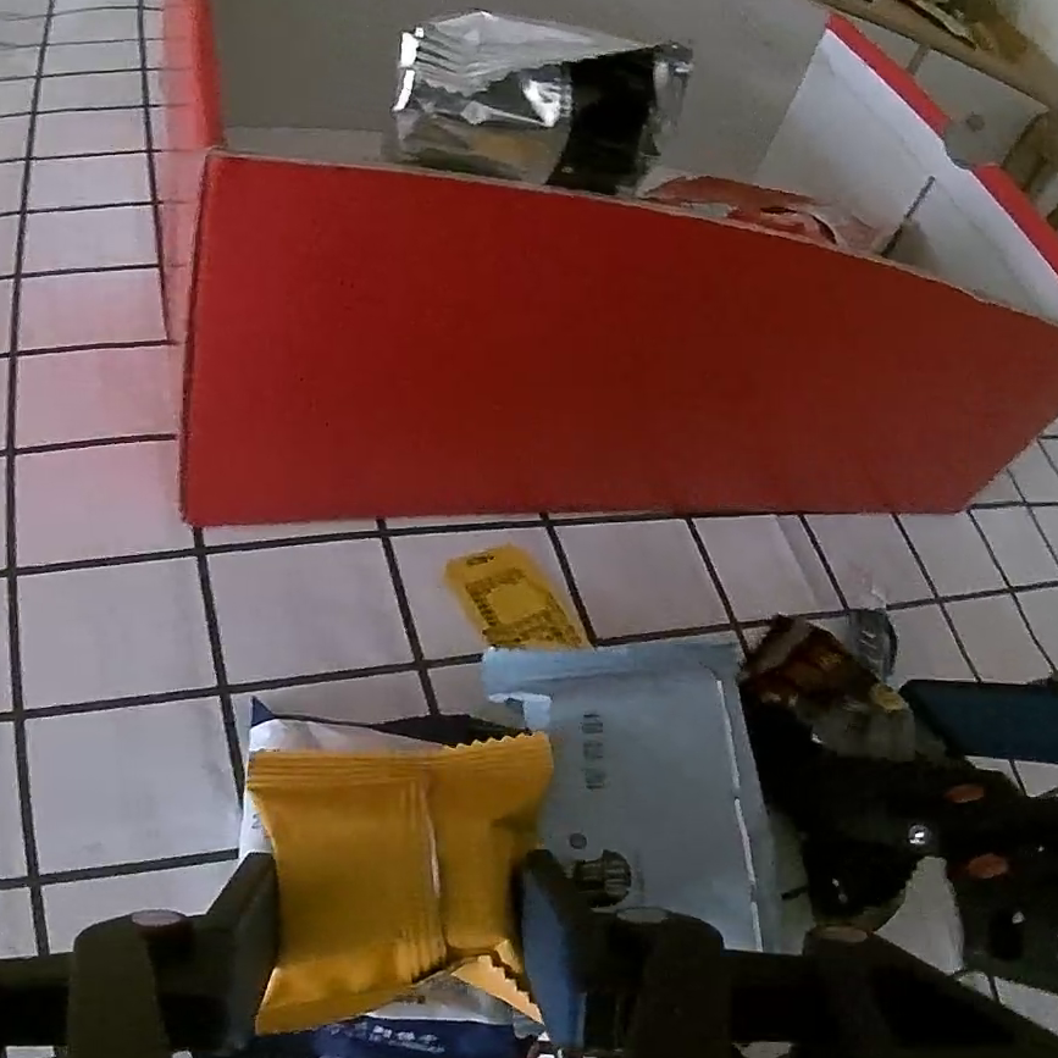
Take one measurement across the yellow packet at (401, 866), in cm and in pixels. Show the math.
True size ~ 3.8 cm
Edges: (394, 746), (409, 993)
Size in the image = sqrt((409 - 394)**2 + (993 - 746)**2) = 247 px
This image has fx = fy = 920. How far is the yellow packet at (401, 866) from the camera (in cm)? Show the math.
Distance = focal length * true size / size in the image = 920 * 3.8 / 247 = 14.2 cm
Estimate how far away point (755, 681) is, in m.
0.206
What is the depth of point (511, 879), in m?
0.139
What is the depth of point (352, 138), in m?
0.322
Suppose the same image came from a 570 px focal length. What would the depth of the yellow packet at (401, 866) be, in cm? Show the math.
Distance = focal length * true size / size in the image = 570 * 3.8 / 247 = 8.8 cm
